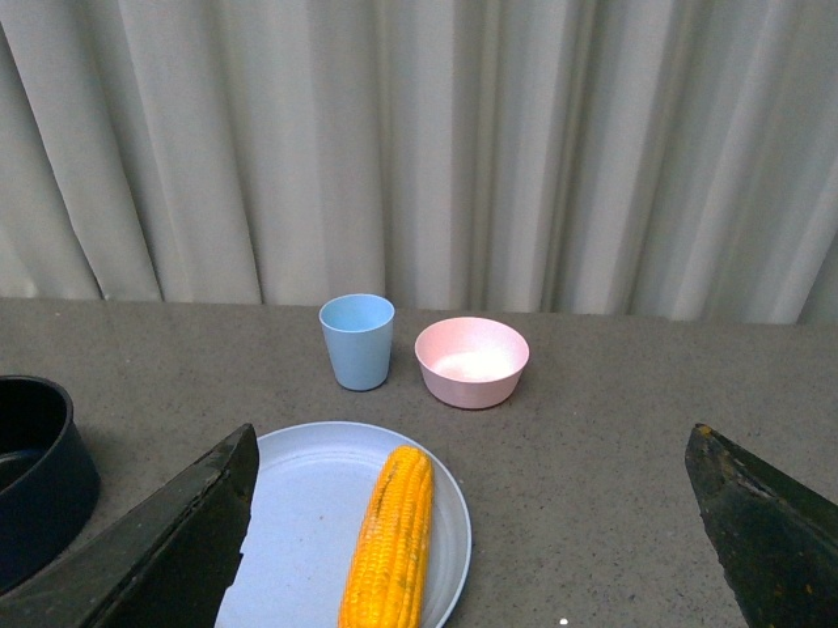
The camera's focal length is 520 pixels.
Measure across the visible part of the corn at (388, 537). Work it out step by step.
True size ~ 4.7 cm
Edge pixels: (359, 534), (428, 543)
Apparent size = sqrt((428 - 359)**2 + (543 - 534)**2) = 70 px
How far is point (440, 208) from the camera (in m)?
0.651
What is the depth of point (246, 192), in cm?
66.3
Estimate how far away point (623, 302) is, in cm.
72.2
